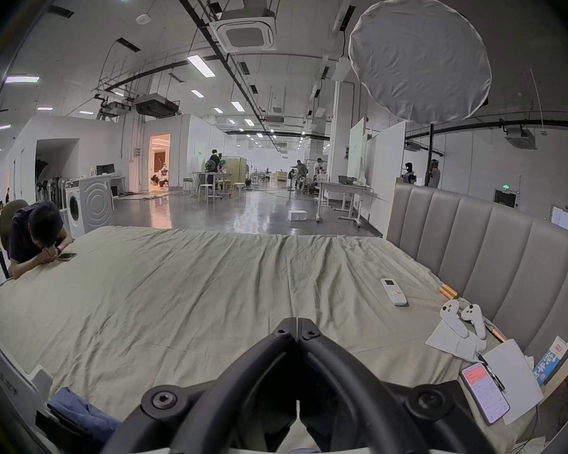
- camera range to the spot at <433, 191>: 0.67 meters.
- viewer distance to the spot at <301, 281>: 0.60 meters.
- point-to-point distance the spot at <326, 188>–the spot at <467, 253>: 3.04 meters.
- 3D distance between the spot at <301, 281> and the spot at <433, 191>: 0.69 meters.
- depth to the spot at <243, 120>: 7.04 meters.
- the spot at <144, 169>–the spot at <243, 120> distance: 4.38 meters.
